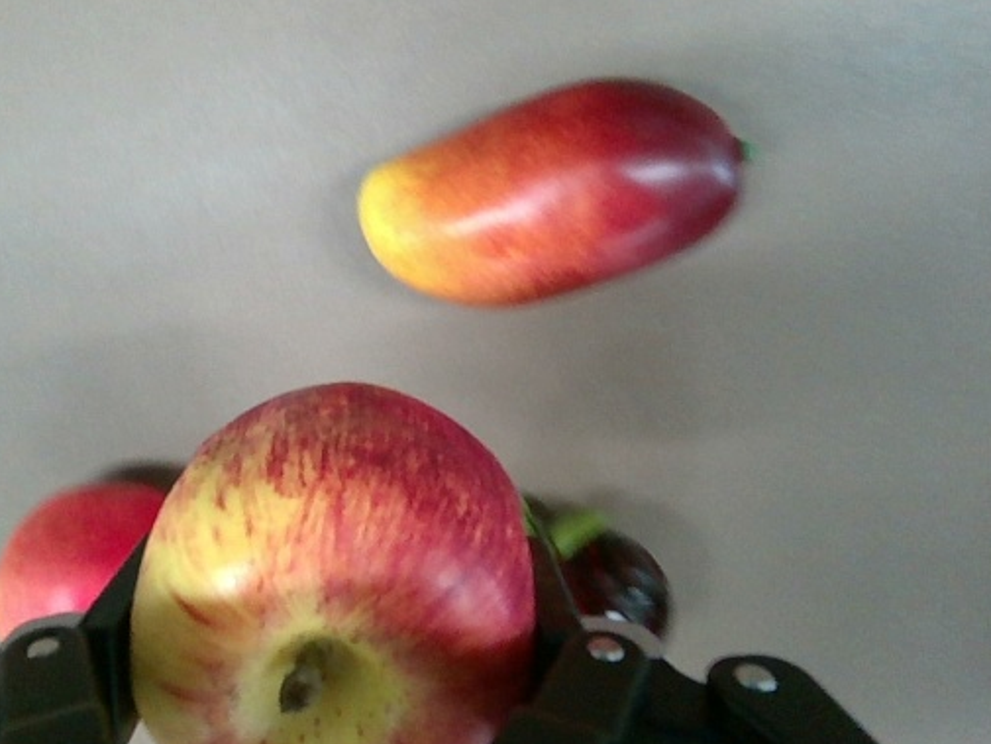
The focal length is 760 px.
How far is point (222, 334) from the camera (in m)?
0.31
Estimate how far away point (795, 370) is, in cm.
28.0
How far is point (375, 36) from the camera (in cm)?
27.5
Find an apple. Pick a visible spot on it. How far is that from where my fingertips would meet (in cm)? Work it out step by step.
Where the fingertips would meet: pixel (343, 592), depth ~ 16.4 cm
Apple: pixel (334, 615), depth ~ 10.7 cm
Ahead = object depth - fingertip depth = 10.7 - 16.4 = -5.7 cm
Right of the fingertips ~ 0.2 cm
Down from the fingertips ~ -1.8 cm
Total distance = sqrt(ahead**2 + right**2 + down**2) = sqrt((-5.7)**2 + 0.2**2 + (-1.8)**2) = 6.0 cm
